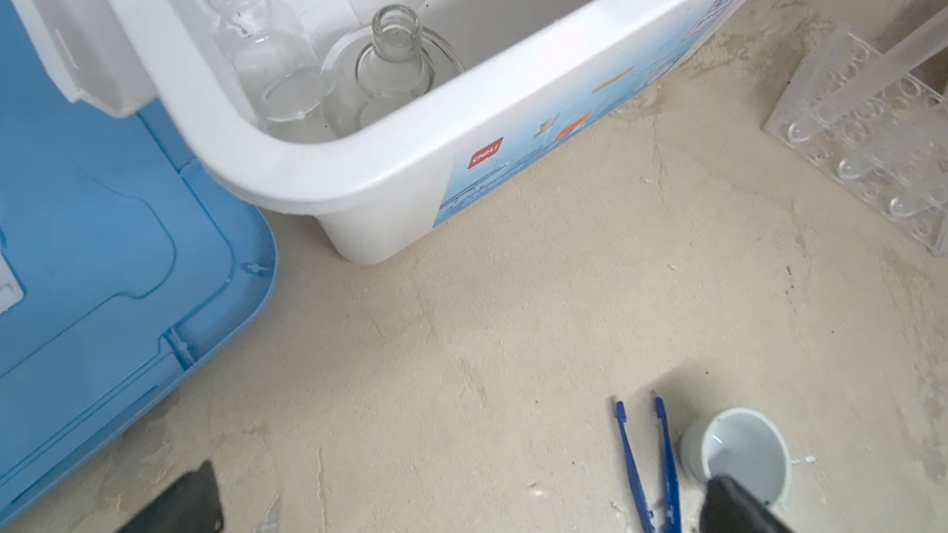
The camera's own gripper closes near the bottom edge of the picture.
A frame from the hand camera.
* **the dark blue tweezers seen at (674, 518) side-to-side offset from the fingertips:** Right 11.2 centimetres
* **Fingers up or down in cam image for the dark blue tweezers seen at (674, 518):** Down
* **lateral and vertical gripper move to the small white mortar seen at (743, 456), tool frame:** Right 14.8 centimetres and down 12.9 centimetres
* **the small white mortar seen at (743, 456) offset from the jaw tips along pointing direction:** 11.4 centimetres
